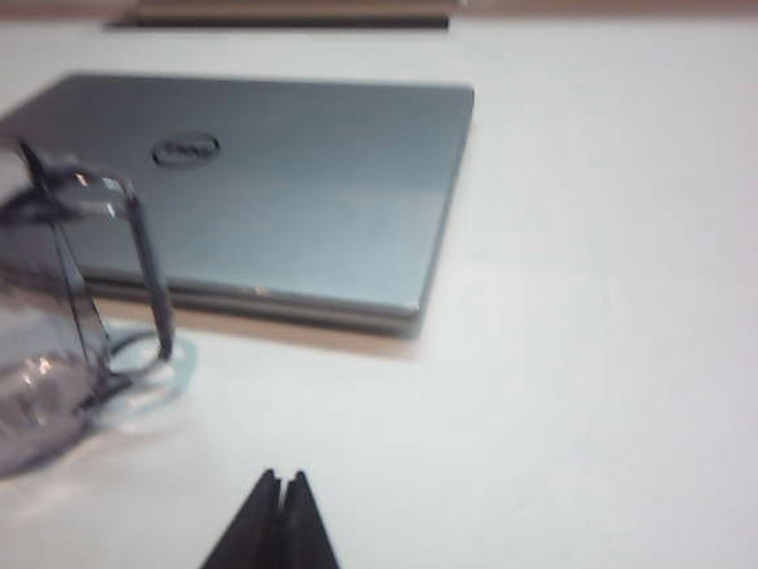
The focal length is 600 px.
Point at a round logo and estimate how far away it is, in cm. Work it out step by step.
Location: (192, 150)
Opposite edges: (152, 150), (218, 150)
Span in the image = 218 − 152 = 66 px
Actual span ≈ 4.2 cm
Distance from the camera = focal length × actual span ÷ span in the image = 600 × 4.2 ÷ 66 = 38.2 cm
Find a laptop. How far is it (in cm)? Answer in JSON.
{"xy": [295, 197], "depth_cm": 31.3}
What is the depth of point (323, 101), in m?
0.41
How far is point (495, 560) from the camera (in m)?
0.18
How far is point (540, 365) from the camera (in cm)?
23.9
